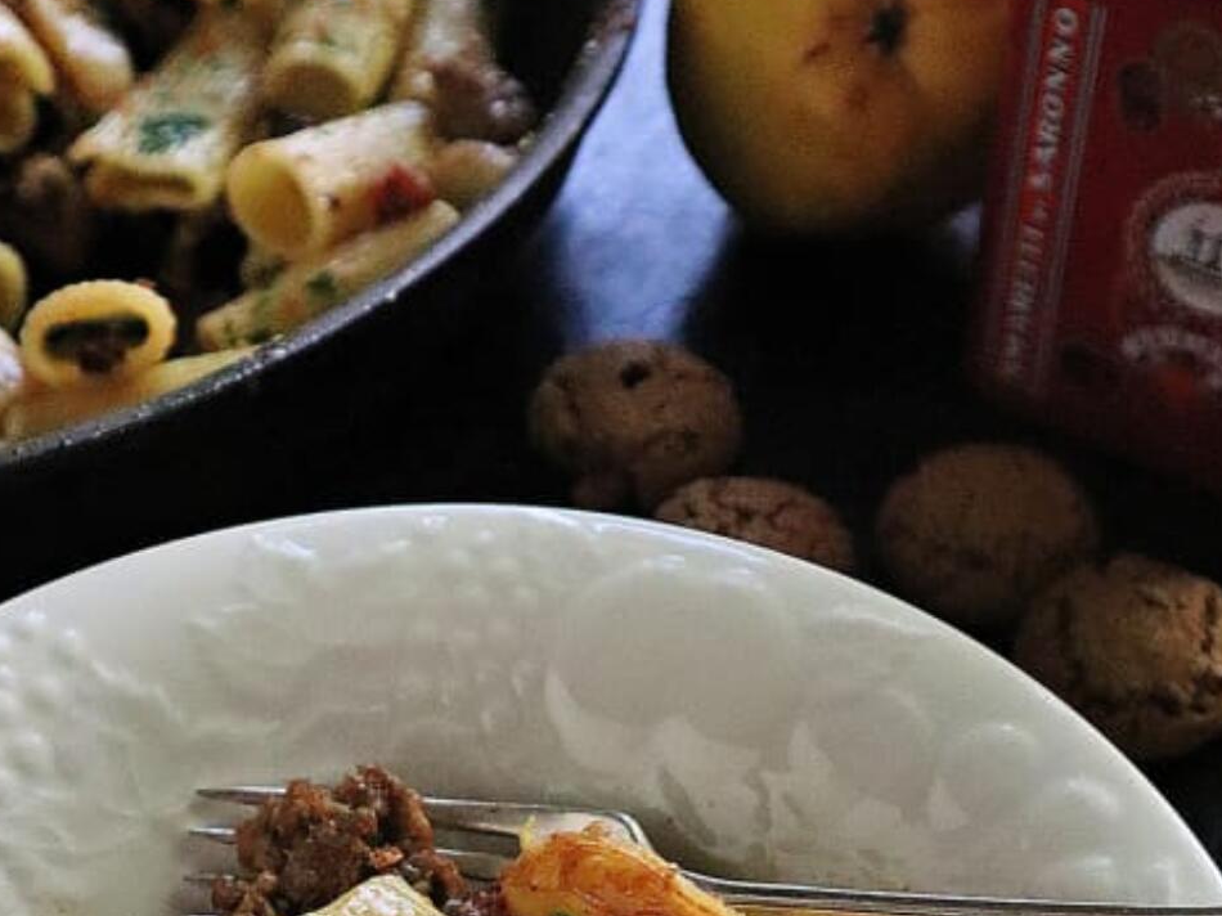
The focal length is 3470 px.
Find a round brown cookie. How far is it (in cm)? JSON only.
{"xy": [984, 529], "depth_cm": 52.6}
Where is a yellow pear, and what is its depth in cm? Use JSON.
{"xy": [849, 16], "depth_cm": 55.5}
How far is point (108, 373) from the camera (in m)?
0.540
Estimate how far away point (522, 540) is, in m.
0.466
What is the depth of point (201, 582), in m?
0.464
